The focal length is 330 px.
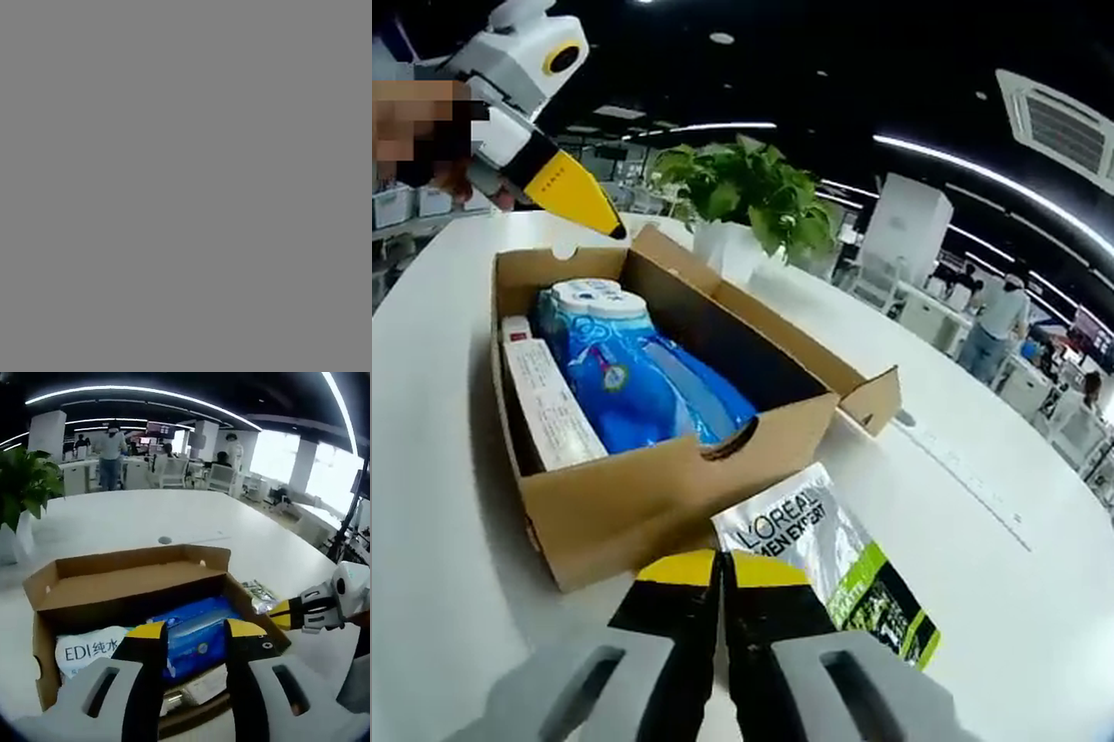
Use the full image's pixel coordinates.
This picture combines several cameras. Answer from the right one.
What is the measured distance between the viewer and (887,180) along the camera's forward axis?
425.3 cm

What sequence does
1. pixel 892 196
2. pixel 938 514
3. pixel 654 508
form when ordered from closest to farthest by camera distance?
1. pixel 654 508
2. pixel 938 514
3. pixel 892 196

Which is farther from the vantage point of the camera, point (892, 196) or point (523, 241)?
point (892, 196)

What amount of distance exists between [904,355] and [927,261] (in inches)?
192.39

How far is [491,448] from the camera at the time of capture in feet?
0.540

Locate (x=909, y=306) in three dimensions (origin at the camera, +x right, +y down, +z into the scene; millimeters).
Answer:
(1566, -624, 2764)

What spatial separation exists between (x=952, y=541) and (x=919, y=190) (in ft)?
18.039

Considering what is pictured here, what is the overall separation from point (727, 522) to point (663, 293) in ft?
0.716

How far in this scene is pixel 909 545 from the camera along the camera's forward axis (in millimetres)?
202

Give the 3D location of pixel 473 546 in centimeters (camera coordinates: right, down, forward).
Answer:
(-13.9, 8.8, 10.7)

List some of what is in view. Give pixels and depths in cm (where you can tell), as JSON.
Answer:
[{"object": "bench", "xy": [413, 620]}, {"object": "shoe box", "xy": [658, 494], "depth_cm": 11.0}]

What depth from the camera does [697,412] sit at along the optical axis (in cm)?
16.7

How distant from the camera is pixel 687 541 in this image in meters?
0.153

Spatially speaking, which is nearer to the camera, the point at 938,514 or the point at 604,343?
the point at 604,343

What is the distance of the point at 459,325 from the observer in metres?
0.264

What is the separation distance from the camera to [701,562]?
0.088m

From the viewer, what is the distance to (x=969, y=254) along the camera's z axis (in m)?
4.808

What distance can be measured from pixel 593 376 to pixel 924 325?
3108mm
